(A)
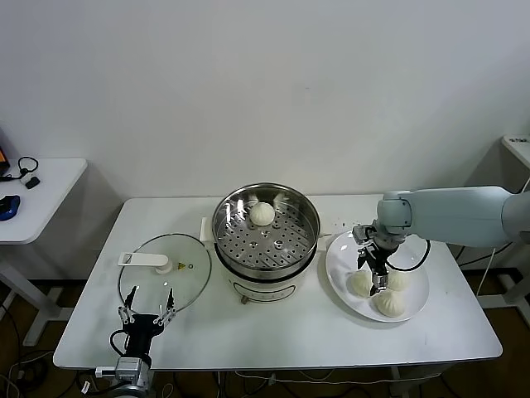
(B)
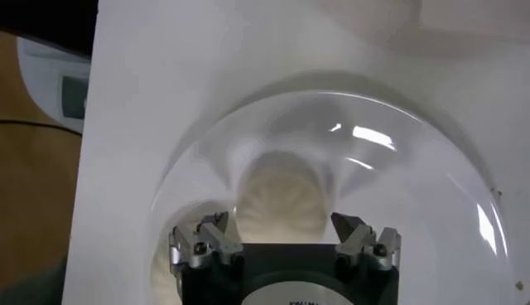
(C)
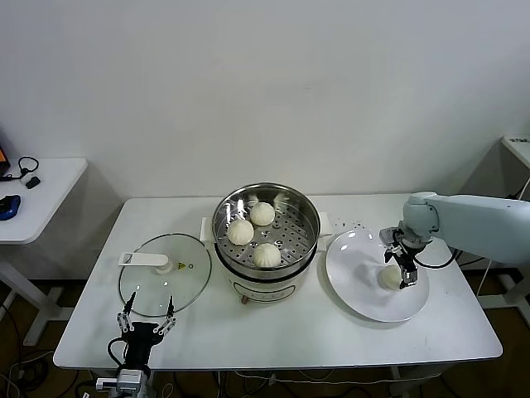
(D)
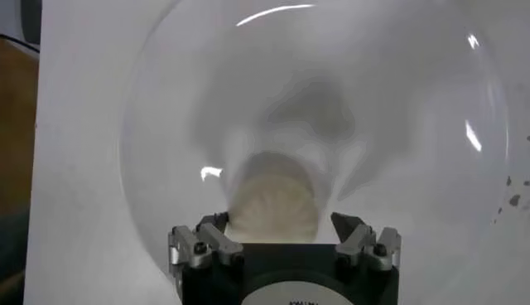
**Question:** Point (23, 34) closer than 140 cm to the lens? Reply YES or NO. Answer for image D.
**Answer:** YES.

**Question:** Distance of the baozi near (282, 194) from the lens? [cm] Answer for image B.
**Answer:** Measured from the camera, the baozi near (282, 194) is 21.7 cm away.

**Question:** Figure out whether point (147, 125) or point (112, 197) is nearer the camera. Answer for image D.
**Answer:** Comparing point (112, 197) and point (147, 125), the smaller distance from the camera belongs to point (147, 125).

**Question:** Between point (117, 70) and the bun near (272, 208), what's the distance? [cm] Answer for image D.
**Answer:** Straight-line distance, point (117, 70) to the bun near (272, 208): 18.3 cm.

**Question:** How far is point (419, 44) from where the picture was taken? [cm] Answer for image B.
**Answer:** In camera coordinates, point (419, 44) has a depth of 24.7 cm.

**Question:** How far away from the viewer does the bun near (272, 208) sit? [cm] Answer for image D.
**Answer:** The distance from the camera to the bun near (272, 208) is 24.4 cm.

